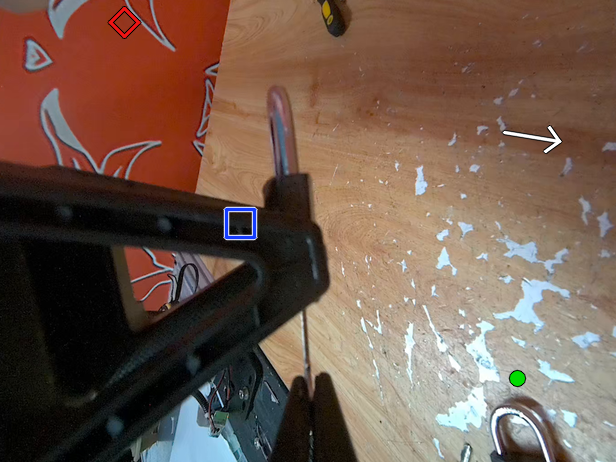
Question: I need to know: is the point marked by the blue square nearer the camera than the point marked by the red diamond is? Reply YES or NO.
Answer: YES

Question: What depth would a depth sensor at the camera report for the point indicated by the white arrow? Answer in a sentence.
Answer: The camera sees the point indicated by the white arrow at a depth of 15.4 cm.

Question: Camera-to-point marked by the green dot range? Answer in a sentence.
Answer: By my estimate, the point marked by the green dot is 16.6 cm from the camera.

